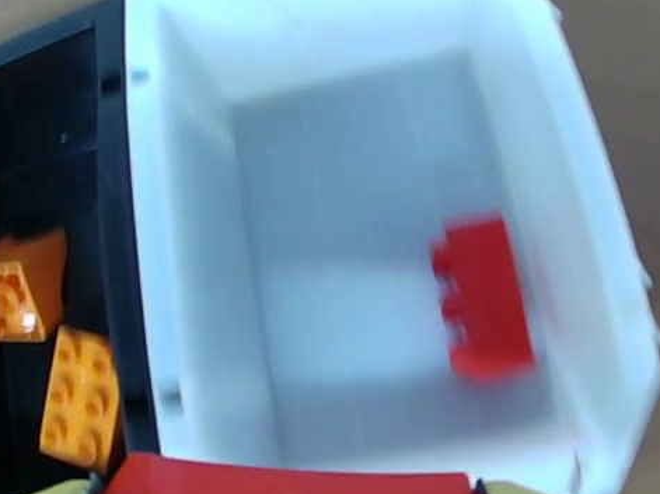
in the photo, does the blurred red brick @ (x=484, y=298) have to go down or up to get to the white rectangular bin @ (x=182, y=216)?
up
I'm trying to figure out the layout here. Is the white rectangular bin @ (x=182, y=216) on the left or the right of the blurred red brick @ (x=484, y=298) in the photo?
left
